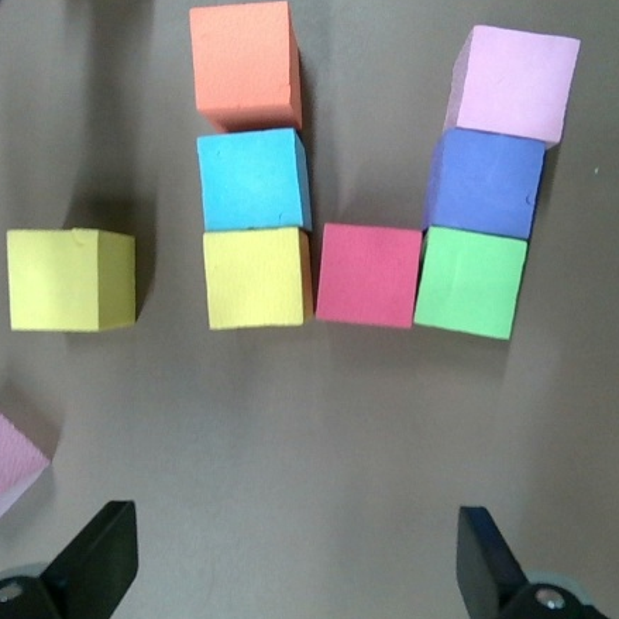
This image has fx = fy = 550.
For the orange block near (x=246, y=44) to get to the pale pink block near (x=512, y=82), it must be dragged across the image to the right.
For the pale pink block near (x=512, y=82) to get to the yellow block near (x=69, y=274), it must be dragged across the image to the left.
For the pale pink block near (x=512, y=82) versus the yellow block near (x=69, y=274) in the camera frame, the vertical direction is up.
